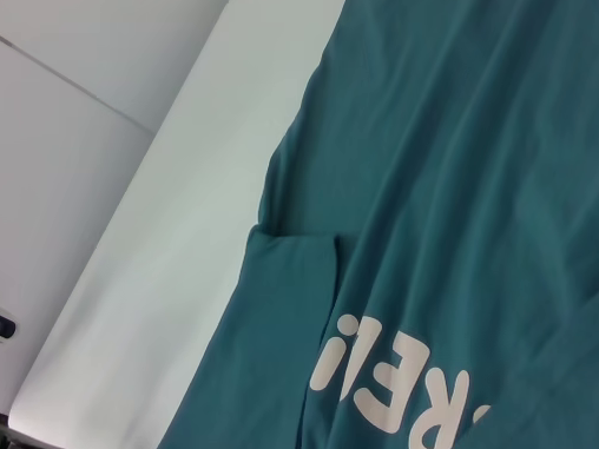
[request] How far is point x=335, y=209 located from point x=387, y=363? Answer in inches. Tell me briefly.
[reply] Around 5.7 inches, point to point.
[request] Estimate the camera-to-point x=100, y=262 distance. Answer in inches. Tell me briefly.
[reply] Depth: 34.7 inches.
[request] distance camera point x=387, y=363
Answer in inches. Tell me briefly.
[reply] 15.9 inches from the camera.
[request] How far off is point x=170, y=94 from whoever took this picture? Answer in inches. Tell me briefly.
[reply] Its depth is about 40.0 inches.
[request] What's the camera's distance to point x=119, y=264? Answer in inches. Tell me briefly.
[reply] That's 32.4 inches.
